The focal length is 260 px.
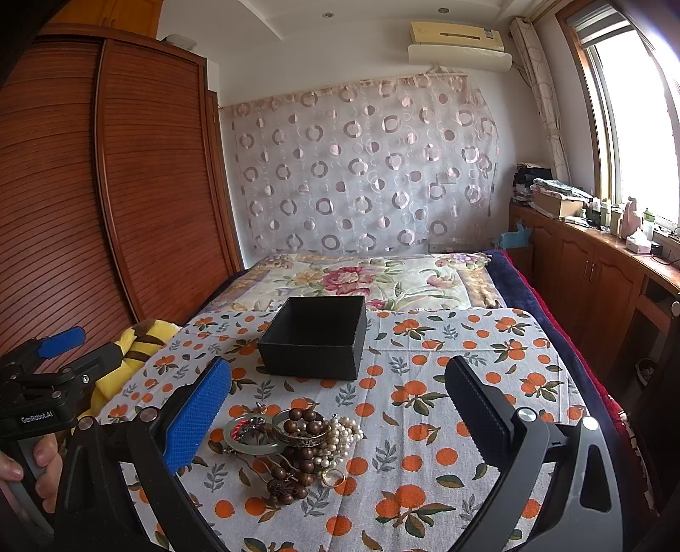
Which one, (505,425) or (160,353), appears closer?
(505,425)

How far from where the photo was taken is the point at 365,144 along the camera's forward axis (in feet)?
6.20

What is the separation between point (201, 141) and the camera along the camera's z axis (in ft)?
3.68

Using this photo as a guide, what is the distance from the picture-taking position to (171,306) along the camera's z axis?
986 millimetres

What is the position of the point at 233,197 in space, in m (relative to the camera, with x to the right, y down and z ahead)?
(-0.993, -0.842, 2.247)

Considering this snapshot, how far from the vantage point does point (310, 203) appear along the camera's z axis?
217.6 centimetres

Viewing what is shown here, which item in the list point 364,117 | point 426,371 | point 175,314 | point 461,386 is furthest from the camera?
point 364,117

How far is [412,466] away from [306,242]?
223.5 cm

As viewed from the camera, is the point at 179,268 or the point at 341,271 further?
the point at 341,271

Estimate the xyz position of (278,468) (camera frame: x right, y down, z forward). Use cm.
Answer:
(-5.6, 17.0, 19.6)

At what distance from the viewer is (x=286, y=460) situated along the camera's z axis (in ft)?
0.68

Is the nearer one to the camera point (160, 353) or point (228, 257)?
point (160, 353)

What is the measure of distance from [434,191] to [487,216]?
0.51 meters

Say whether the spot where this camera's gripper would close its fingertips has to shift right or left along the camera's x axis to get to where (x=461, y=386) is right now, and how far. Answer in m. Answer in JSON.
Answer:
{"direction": "right", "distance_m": 0.046}

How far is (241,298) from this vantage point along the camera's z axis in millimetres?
1098

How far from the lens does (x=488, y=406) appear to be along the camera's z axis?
69 millimetres

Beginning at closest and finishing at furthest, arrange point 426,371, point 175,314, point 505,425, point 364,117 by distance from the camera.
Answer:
point 505,425 < point 426,371 < point 175,314 < point 364,117

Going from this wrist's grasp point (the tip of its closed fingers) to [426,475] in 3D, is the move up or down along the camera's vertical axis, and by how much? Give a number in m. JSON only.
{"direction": "down", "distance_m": 0.139}

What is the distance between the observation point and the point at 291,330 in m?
0.42

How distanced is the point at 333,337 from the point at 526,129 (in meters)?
2.43

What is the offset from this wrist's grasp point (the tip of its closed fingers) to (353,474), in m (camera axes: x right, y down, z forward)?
(0.013, 0.141, 0.071)

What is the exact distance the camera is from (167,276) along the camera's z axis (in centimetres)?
97.2

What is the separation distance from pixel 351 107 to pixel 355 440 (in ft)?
7.32

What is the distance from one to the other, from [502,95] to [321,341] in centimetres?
244.2

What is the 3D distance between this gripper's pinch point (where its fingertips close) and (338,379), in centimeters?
21.3

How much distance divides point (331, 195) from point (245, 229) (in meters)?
0.90

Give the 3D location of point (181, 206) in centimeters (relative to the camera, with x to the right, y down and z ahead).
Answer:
(-74.8, -38.2, 104.5)
